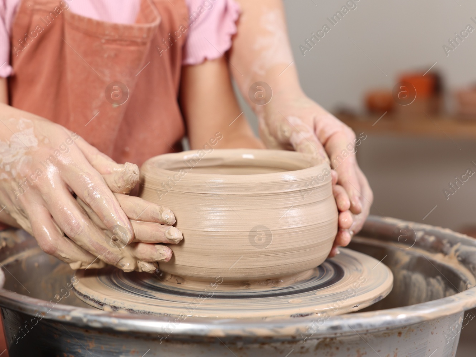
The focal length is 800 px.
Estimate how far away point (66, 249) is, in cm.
71.8
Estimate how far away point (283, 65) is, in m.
0.97
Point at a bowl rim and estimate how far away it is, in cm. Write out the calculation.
Position in the image: (263, 177)
Edge pixels: (140, 169), (328, 166)
Size in pixels = √((328 - 140)² + (169 - 166)²) = 188 px
True size ≈ 17.4 cm
Depth = focal length · true size / size in pixels = 800 · 17.4 / 188 = 74.0 cm
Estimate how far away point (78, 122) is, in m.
0.93
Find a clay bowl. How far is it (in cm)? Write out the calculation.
Position in the image: (243, 213)
Edge pixels: (140, 195), (336, 225)
Size in pixels = √((336 - 140)² + (225 - 195)²) = 198 px
True size ≈ 17.8 cm
Depth = focal length · true size / size in pixels = 800 · 17.8 / 198 = 71.9 cm
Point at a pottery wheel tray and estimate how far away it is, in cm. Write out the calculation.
Position in the image: (242, 297)
Edge pixels: (79, 297), (391, 286)
Size in pixels = √((391 - 79)² + (297 - 286)²) = 312 px
True size ≈ 28.6 cm
Depth = focal length · true size / size in pixels = 800 · 28.6 / 312 = 73.3 cm
